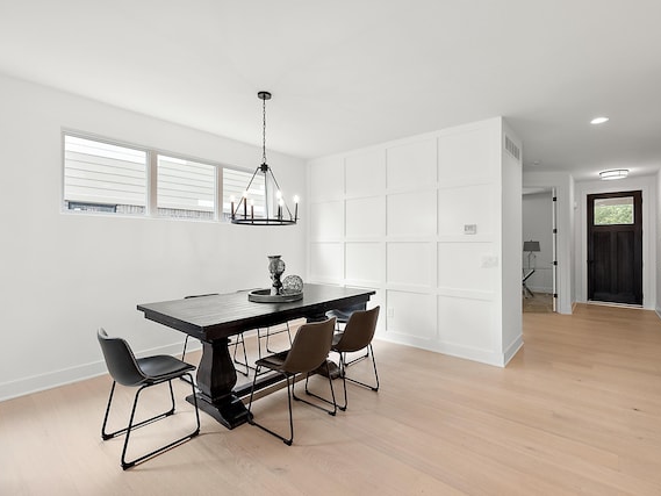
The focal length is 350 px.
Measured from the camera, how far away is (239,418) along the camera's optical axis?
8.56 feet

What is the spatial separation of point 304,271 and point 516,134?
11.7 ft

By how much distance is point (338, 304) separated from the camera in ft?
10.7

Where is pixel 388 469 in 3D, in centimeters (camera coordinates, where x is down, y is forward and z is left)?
(131, 206, -35)

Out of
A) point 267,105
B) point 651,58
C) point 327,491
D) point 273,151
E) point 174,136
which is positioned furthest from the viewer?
point 273,151

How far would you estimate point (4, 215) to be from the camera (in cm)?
301

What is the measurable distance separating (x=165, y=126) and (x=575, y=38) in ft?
12.9

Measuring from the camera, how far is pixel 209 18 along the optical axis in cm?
216

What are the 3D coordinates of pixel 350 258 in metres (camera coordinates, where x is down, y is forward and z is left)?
(0.15, 5.15, -0.30)

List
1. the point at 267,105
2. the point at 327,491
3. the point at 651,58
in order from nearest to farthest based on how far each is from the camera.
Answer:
the point at 327,491 → the point at 651,58 → the point at 267,105

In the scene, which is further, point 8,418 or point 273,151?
point 273,151

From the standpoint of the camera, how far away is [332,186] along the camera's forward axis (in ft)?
17.7

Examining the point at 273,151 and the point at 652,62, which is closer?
the point at 652,62

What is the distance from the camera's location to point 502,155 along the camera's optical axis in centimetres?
370

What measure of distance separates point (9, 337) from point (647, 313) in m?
9.12

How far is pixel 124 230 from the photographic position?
372 cm

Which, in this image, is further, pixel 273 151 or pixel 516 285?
pixel 273 151

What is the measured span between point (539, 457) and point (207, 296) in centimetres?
296

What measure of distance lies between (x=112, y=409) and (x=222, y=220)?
8.14 feet

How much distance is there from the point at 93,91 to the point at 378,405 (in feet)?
12.3

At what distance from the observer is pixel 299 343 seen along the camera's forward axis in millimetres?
2387

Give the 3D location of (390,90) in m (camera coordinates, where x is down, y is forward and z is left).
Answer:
(-1.42, 3.12, -0.55)

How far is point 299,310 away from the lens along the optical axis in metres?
2.85
